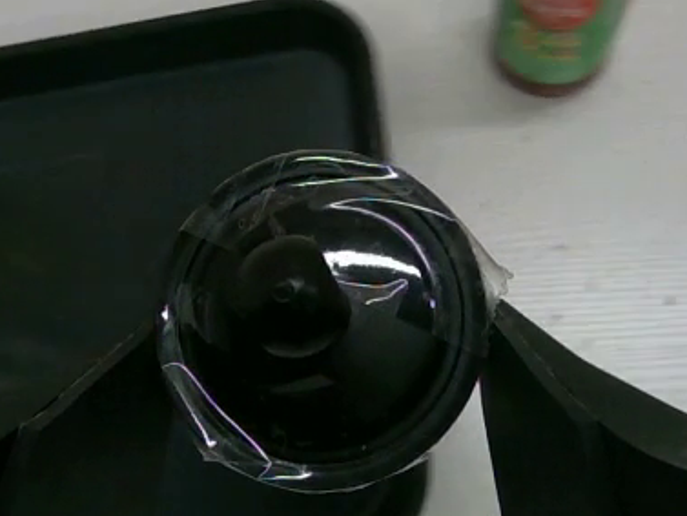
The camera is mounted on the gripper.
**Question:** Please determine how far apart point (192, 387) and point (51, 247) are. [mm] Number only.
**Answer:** 230

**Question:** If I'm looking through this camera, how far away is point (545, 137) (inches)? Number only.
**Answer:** 12.2

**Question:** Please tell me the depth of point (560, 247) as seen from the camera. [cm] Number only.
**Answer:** 29.6

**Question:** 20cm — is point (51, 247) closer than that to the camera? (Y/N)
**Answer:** N

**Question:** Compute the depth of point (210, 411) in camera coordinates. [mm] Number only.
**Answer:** 124

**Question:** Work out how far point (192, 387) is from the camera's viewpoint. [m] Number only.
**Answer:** 0.126

